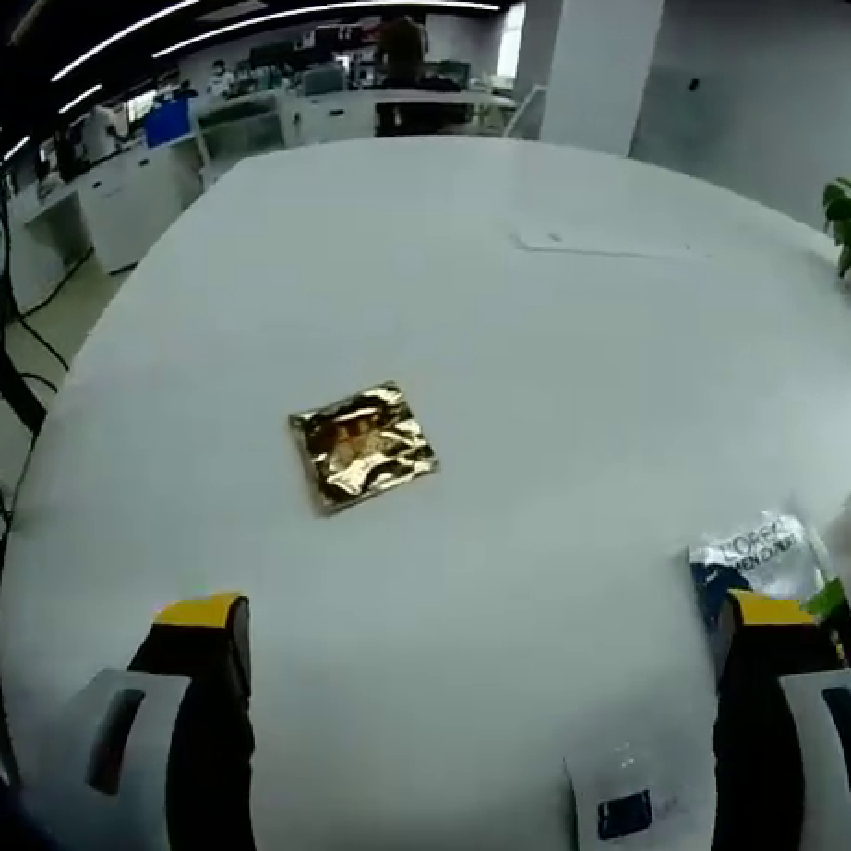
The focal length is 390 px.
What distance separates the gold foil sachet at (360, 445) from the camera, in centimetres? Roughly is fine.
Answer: Approx. 19 centimetres.
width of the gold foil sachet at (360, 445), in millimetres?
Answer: Approx. 62 millimetres.
